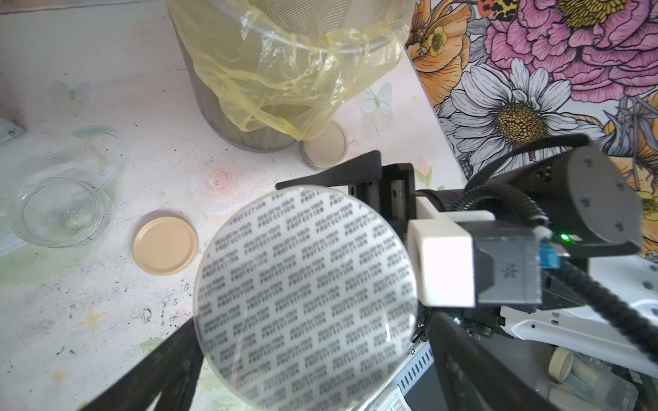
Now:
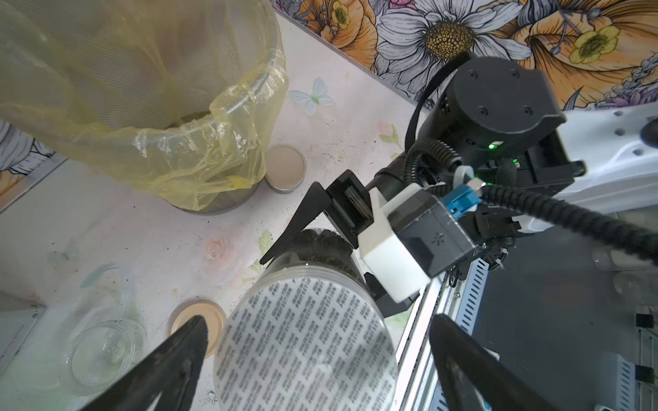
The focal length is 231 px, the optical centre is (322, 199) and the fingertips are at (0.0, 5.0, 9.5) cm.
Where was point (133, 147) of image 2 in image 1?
[236, 21]
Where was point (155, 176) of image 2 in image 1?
[236, 66]
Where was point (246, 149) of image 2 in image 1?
[339, 97]
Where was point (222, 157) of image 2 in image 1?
[309, 92]
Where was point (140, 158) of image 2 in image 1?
[237, 37]
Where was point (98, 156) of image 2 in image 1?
[192, 7]
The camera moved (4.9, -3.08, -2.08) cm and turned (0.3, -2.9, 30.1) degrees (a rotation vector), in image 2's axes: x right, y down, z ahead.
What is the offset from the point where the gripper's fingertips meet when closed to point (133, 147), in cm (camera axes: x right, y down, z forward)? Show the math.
Match in image 1: (236, 21)
Lens distortion: small, but non-square pixels can throw off triangulation
Depth: about 18.3 cm
Right of the camera: about -15.0 cm
Down from the camera: about -3.8 cm
From the fingertips = (right, down, depth) - fingertips = (-15.0, -3.8, 18.3) - (0.0, 5.0, 9.5) = (-15.0, -8.8, 8.8) cm
Between the fingers? no
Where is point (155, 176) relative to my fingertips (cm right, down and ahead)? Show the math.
Match in image 1: (236, 66)
Lens distortion: small, but non-square pixels can throw off triangulation
Depth: about 20.0 cm
Right of the camera: about -14.4 cm
Down from the camera: about -1.8 cm
From the fingertips = (right, down, depth) - fingertips = (-14.4, -1.8, 20.0) - (0.0, 5.0, 9.5) = (-14.4, -6.8, 10.5) cm
Between the fingers? no
